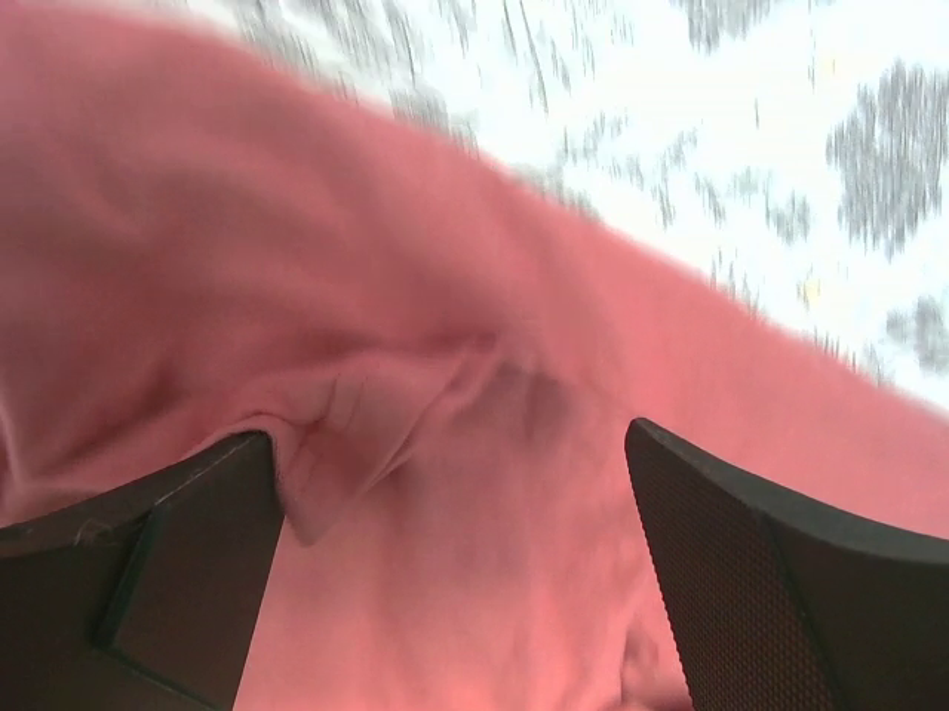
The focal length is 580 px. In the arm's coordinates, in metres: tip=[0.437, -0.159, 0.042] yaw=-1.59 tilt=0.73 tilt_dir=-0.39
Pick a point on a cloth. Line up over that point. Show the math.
Cloth: pixel (239, 251)
Going straight down, the gripper lands at: (441, 414)
Offset right in the image ≈ -0.050 m
Offset up in the image ≈ 0.046 m
Image right, in the arm's axes = (cos(yaw), sin(yaw)) = (cos(-1.59), sin(-1.59)) = (-0.019, -1.000)
Image up, in the arm's axes = (-sin(yaw), cos(yaw)) = (1.000, -0.019)
Move = offset right · image right + offset up · image up = -0.050 · (-0.019, -1.000) + 0.046 · (1.000, -0.019) = (0.047, 0.049) m
New position = tip + move = (0.437, -0.159) + (0.047, 0.049) = (0.484, -0.110) m
Length of the move = √(0.047² + 0.049²) = 0.068 m
Lined up before moving (within 0.02 m)? 0.068 ≥ 0.02, so no
